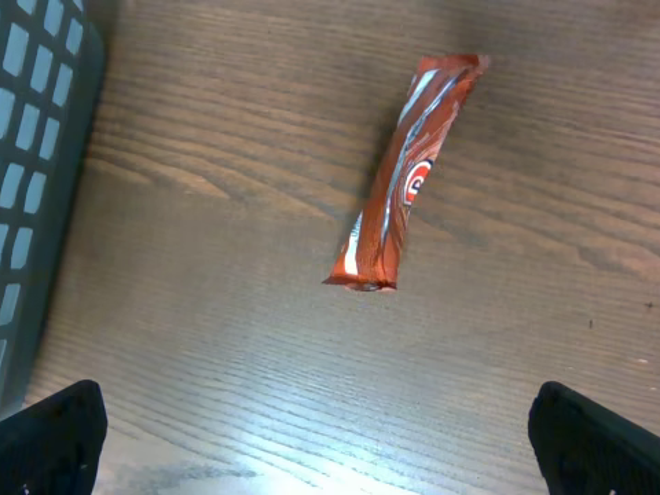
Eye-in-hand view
depth of the surface at (549, 450)
Measure in cm.
Answer:
about 9.0 cm
i need the depth for the surface at (585, 33)
Measure in cm.
Answer:
about 31.5 cm
For the log: distance between the surface at (81, 271) and the surface at (322, 466), in cm?
Answer:
about 22.7 cm
